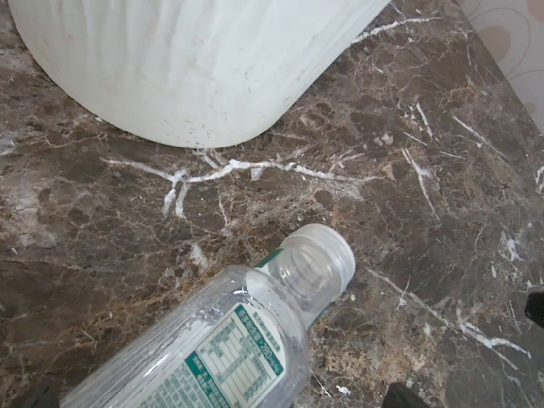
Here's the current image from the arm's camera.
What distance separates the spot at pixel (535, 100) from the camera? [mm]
~570 mm
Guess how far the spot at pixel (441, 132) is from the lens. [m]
~0.382 m
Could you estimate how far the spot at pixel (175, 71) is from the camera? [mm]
~150 mm
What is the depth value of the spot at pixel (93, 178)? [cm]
~17.3 cm
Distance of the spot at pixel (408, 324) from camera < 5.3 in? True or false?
False
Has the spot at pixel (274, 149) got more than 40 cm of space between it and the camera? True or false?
False
